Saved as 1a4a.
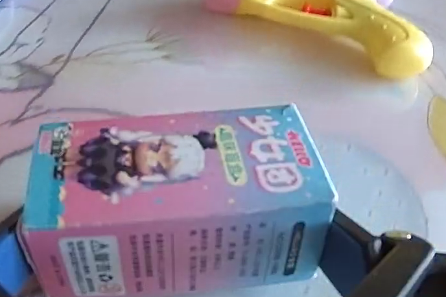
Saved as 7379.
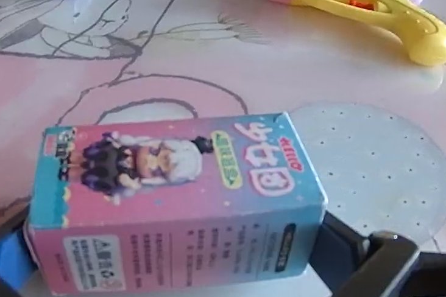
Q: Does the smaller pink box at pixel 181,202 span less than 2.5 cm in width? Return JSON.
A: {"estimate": false}
